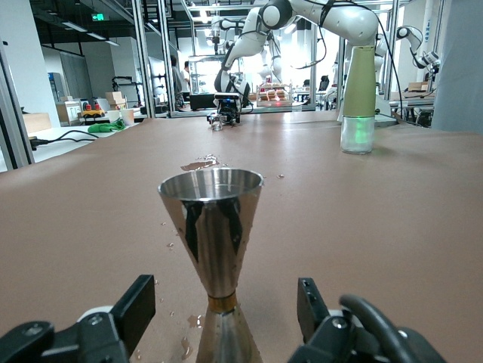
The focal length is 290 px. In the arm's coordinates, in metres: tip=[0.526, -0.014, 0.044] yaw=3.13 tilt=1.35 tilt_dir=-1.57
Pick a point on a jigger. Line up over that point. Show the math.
Jigger: pixel (210, 204)
Going straight down, the gripper lands at: (225, 295)
Error right in the image: about 0.002 m
Error up in the image: about -0.034 m, after correcting for the viewing angle (in raw pixels, the point is above the landing spot)
Image right, in the arm's axes = (cos(yaw), sin(yaw)) = (cos(3.13), sin(3.13)) = (-1.000, 0.012)
Image up, in the arm's axes = (-sin(yaw), cos(yaw)) = (-0.012, -1.000)
Move = error right * image right + error up * image up = 0.002 * (-1.000, 0.012) + (-0.034) * (-0.012, -1.000) = (-0.002, 0.034) m
New position = tip + move = (0.526, -0.014) + (-0.002, 0.034) = (0.524, 0.020) m
Distance to move = sqrt((-0.002)^2 + 0.034^2) = 0.034 m
Lined up before the move (within 0.02 m)? 0.034 >= 0.02, so no
